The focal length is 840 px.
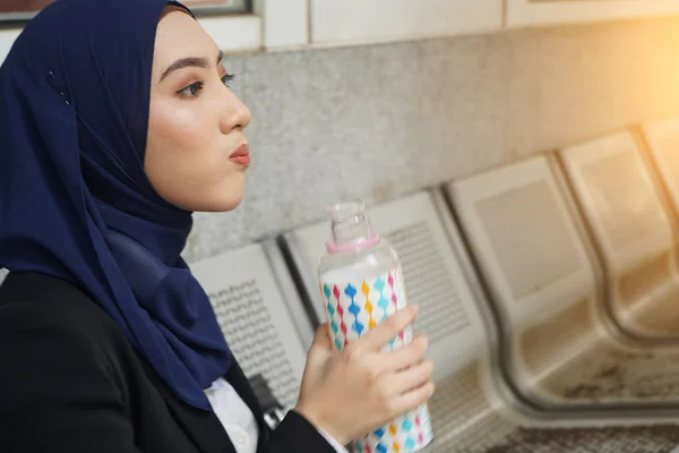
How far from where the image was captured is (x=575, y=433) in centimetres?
194

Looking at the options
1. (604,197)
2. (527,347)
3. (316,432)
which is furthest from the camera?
(604,197)

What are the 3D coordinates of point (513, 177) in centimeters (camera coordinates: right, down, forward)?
(52, -15, 252)

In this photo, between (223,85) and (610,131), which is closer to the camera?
(223,85)

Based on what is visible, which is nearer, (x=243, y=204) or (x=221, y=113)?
(x=221, y=113)

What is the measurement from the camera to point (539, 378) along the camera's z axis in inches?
89.7

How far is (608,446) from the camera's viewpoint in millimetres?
1840

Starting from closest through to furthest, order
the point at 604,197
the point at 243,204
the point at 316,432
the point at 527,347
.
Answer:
the point at 316,432, the point at 243,204, the point at 527,347, the point at 604,197

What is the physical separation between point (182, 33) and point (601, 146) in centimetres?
217

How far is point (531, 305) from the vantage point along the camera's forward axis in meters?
2.38

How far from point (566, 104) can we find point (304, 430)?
212 centimetres

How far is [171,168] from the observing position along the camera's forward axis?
3.31ft

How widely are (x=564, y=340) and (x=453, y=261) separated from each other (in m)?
0.49

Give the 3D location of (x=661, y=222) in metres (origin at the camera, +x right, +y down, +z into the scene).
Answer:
(1.15, -0.01, 3.00)

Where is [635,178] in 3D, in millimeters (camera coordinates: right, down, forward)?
(1049, -170, 2969)

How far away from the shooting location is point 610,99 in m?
3.01

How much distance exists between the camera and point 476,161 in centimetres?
248

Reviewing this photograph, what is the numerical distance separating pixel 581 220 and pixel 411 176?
0.73 m

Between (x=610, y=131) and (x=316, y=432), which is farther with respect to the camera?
(x=610, y=131)

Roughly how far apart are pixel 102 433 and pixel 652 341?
6.68ft

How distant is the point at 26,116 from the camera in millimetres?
992

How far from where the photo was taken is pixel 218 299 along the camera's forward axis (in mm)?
1717

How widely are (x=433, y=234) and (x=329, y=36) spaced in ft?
1.98
